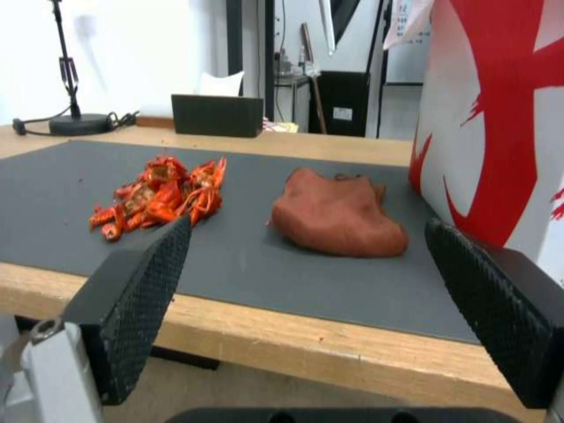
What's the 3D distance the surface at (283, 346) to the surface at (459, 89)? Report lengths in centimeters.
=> Looks like 26.1 cm.
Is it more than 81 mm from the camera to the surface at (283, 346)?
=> yes
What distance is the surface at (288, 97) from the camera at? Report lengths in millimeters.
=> About 1877 mm.
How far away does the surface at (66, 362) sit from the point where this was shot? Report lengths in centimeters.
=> 6.1 cm from the camera.
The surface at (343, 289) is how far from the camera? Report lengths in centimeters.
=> About 25.0 cm.
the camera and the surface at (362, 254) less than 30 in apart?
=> yes
